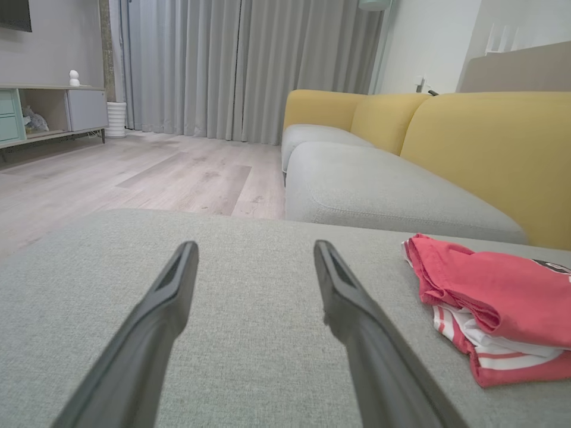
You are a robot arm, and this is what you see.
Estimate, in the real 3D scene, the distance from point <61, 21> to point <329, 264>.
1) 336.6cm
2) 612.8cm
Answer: 1) 336.6cm
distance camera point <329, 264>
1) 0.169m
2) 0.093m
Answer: 2) 0.093m
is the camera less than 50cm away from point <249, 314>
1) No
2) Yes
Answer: 2) Yes
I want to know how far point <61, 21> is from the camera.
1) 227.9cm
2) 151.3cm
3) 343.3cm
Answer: 1) 227.9cm
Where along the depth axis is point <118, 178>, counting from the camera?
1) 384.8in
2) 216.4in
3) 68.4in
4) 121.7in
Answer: 3) 68.4in
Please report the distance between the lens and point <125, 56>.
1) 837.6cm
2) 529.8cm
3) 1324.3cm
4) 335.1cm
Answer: 4) 335.1cm
